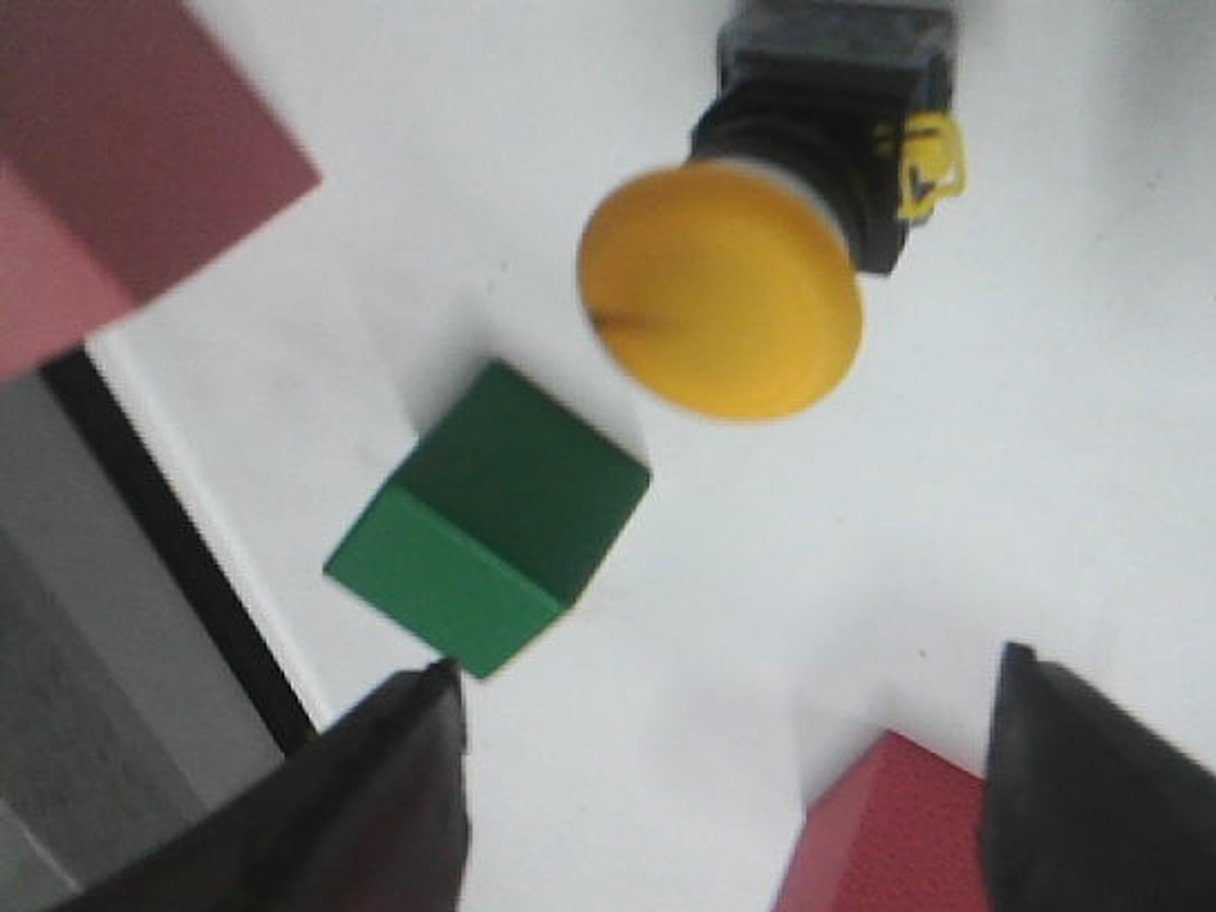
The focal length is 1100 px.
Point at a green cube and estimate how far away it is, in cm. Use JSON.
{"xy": [489, 520], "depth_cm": 22.8}
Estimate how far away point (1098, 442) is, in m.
0.214
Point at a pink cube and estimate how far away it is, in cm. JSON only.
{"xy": [896, 908], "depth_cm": 25.9}
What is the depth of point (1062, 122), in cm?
17.7
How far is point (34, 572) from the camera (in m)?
0.303
